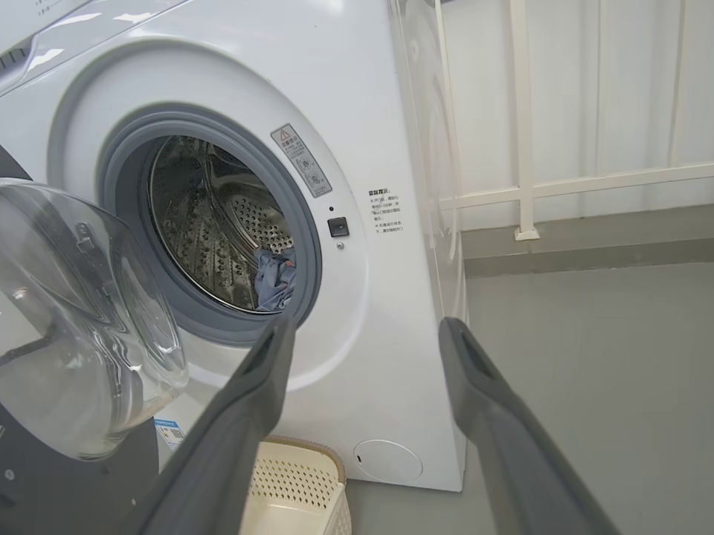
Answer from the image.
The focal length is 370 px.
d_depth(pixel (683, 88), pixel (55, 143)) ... 0.434 m.
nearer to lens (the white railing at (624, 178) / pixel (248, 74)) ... Pixel (248, 74).
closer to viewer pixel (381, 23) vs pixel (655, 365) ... Pixel (381, 23).
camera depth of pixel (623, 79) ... 0.902 m.
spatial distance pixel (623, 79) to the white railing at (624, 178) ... 0.255 m.
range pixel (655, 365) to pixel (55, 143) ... 1.023 m.
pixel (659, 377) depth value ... 0.644 m.
